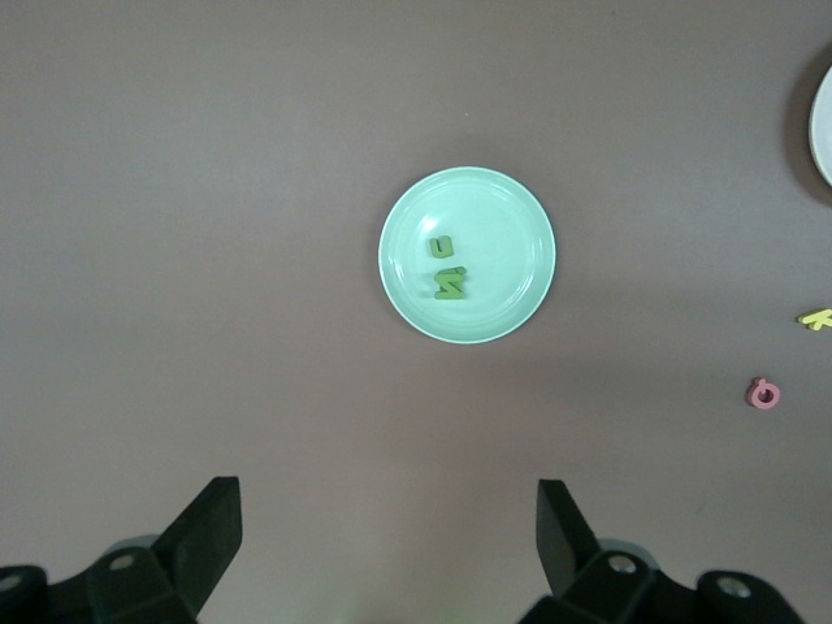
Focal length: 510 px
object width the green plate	0.199 metres
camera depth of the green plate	0.585 metres
